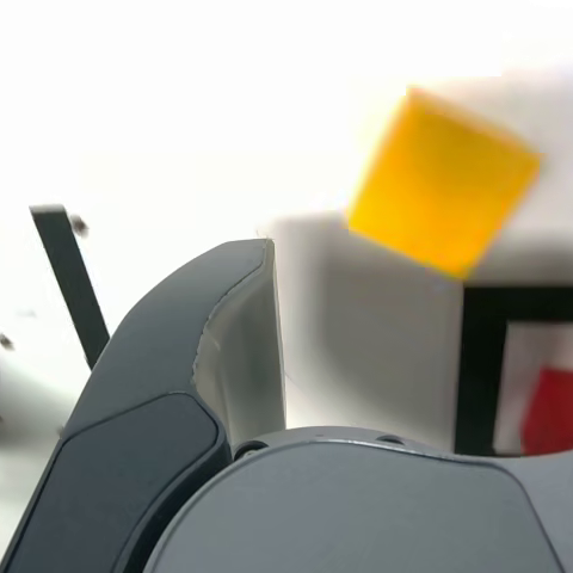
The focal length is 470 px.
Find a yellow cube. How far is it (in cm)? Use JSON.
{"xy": [448, 178], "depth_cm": 12.9}
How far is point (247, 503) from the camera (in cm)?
5.6
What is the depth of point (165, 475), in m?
0.063
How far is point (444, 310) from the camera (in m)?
0.191
